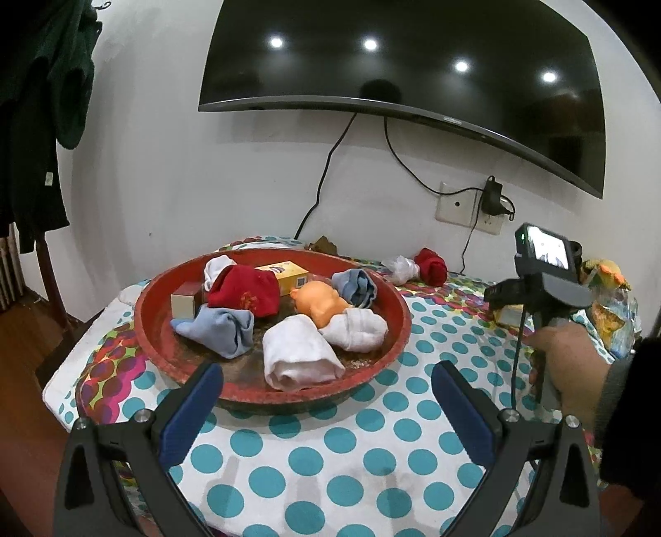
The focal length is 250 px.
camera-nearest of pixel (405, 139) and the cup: no cup in view
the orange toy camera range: 27.7 cm
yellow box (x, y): (287, 275)
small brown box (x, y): (184, 300)
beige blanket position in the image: no beige blanket in view
